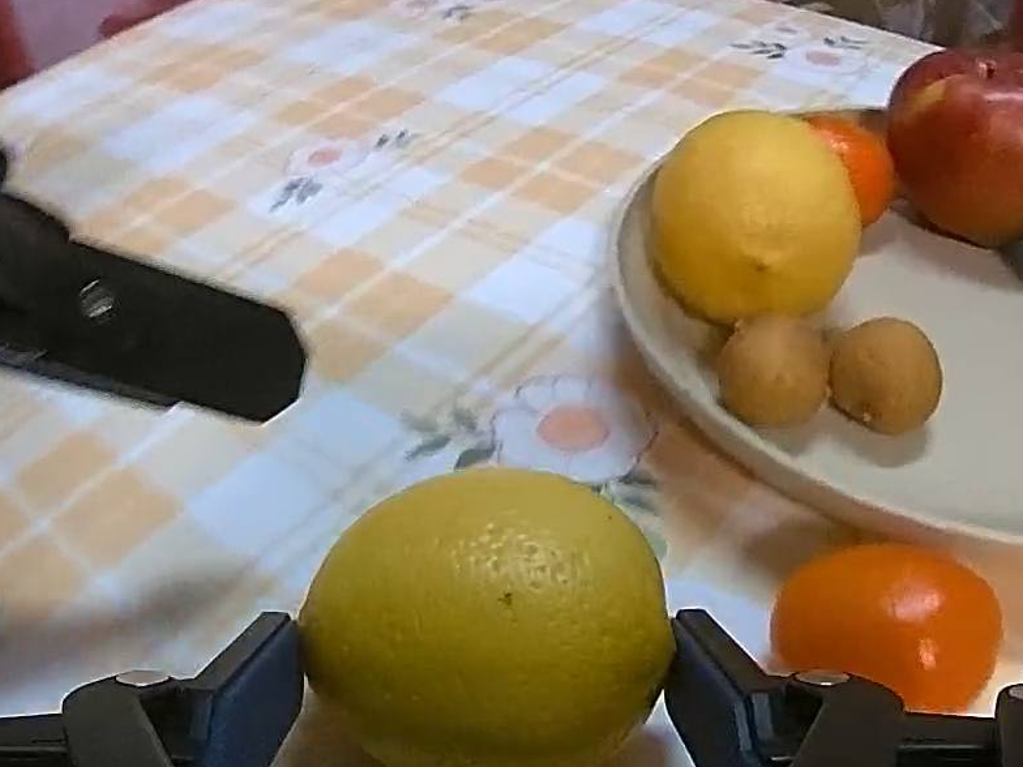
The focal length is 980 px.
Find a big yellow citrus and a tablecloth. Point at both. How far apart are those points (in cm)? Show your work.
Big yellow citrus: pixel (491, 629), depth ≈ 12.0 cm
Tablecloth: pixel (269, 146), depth ≈ 37.3 cm
Gap in the image plane ≈ 15.7 cm
Depth gap = 37.3 - 12.0 = 25.3 cm
Total distance = √(gap in the image plane² + depth gap²) = √(15.7² + 25.3²) = 29.8 cm
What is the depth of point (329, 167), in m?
0.35
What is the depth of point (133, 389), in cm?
12.9
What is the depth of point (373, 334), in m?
0.28
